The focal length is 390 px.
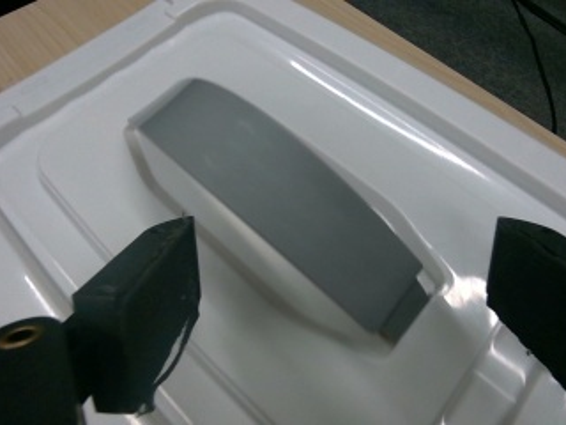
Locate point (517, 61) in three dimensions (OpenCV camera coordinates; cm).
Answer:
(76.0, -49.1, 118.6)

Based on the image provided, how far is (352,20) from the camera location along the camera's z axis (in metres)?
0.378

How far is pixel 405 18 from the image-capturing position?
1.303 m

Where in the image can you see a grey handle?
(282, 213)

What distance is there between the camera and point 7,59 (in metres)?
0.374

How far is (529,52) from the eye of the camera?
1.203m

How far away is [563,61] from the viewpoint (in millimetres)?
1179

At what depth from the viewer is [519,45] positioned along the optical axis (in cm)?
121.9

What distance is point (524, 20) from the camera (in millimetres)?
1273

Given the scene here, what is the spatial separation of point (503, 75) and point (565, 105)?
0.665 ft

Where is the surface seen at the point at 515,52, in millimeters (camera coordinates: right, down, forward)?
(766, -528, 1206)

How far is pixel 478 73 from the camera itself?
1171 millimetres
